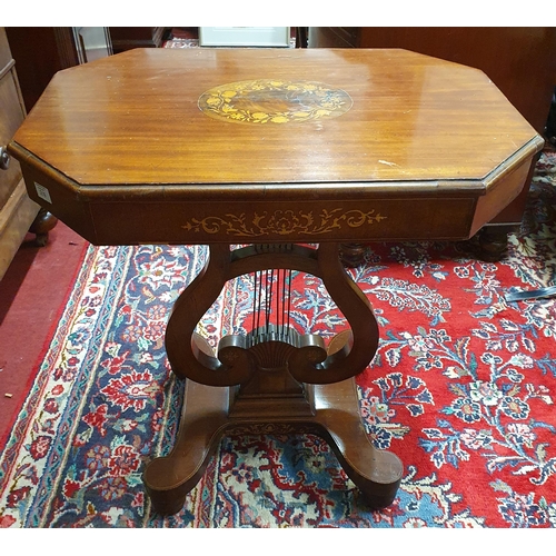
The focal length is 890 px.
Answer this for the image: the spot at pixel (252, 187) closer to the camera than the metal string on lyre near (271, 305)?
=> Yes.
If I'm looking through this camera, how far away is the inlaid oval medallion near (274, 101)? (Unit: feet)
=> 4.5 ft.
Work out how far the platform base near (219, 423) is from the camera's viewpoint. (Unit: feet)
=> 4.9 ft.
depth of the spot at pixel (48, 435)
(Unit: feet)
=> 5.1 ft.
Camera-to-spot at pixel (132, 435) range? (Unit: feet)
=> 5.1 ft.
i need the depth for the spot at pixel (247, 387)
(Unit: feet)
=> 4.9 ft.
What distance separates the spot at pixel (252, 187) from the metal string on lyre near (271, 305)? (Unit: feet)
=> 2.4 ft.
